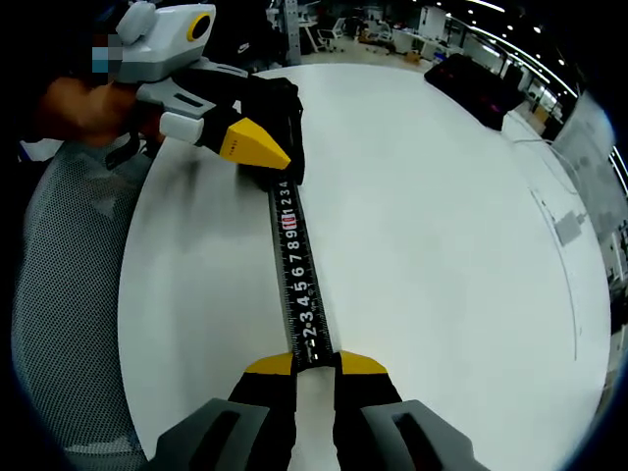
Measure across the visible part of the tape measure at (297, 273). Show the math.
Physical span ≈ 2.3 cm
Edge pixels: (278, 278), (314, 270)
Span in the image = √((314 - 278)² + (278 - 270)²) = 37 px
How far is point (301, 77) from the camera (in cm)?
31.0
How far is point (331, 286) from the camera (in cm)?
14.5
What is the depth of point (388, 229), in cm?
16.1
